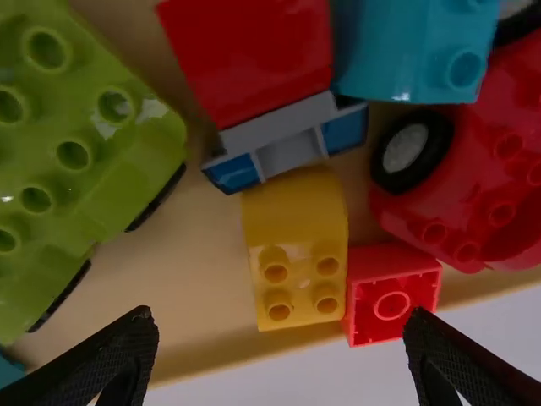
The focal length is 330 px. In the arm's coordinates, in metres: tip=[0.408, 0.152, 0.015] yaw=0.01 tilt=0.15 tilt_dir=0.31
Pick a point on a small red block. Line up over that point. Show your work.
Small red block: pixel (392, 294)
Spot straight below the gripper: (272, 293)
Error right in the picture ≈ 0.043 m
Error up in the picture ≈ -0.005 m
Picture right, in the arm's axes = (cos(yaw), sin(yaw)) = (cos(0.01), sin(0.01)) = (1.000, 0.010)
Picture up, in the arm's axes = (-sin(yaw), cos(yaw)) = (-0.010, 1.000)
Move = error right × picture right + error up × picture up = 0.043 × (1.000, 0.010) + (-0.005) × (-0.010, 1.000) = (0.043, -0.005) m
New position = tip + move = (0.408, 0.152) + (0.043, -0.005) = (0.451, 0.147) m
Length of the move = √(0.043² + (-0.005)²) = 0.043 m
Lined up to begin with (within 0.02 m)? 0.043 ≥ 0.02, so no
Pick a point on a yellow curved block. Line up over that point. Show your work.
Yellow curved block: pixel (297, 249)
Spot straight below the gripper: (272, 293)
Error right in the picture ≈ 0.008 m
Error up in the picture ≈ 0.016 m
Picture right, in the arm's axes = (cos(yaw), sin(yaw)) = (cos(0.01), sin(0.01)) = (1.000, 0.010)
Picture up, in the arm's axes = (-sin(yaw), cos(yaw)) = (-0.010, 1.000)
Move = error right × picture right + error up × picture up = 0.008 × (1.000, 0.010) + 0.016 × (-0.010, 1.000) = (0.008, 0.016) m
New position = tip + move = (0.408, 0.152) + (0.008, 0.016) = (0.416, 0.168) m
Length of the move = √(0.008² + 0.016²) = 0.018 m
Lined up to begin with (within 0.02 m)? 0.018 < 0.02, so yes
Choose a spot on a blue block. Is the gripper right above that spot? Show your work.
Blue block: pixel (423, 52)
Spot straight below the gripper: (272, 293)
Error right in the picture ≈ 0.033 m
Error up in the picture ≈ 0.072 m
Picture right, in the arm's axes = (cos(yaw), sin(yaw)) = (cos(0.01), sin(0.01)) = (1.000, 0.010)
Picture up, in the arm's axes = (-sin(yaw), cos(yaw)) = (-0.010, 1.000)
Move = error right × picture right + error up × picture up = 0.033 × (1.000, 0.010) + 0.072 × (-0.010, 1.000) = (0.032, 0.072) m
New position = tip + move = (0.408, 0.152) + (0.032, 0.072) = (0.440, 0.224) m
Length of the move = √(0.032² + 0.072²) = 0.079 m
Lined up (within 0.02 m)? 0.079 ≥ 0.02, so no
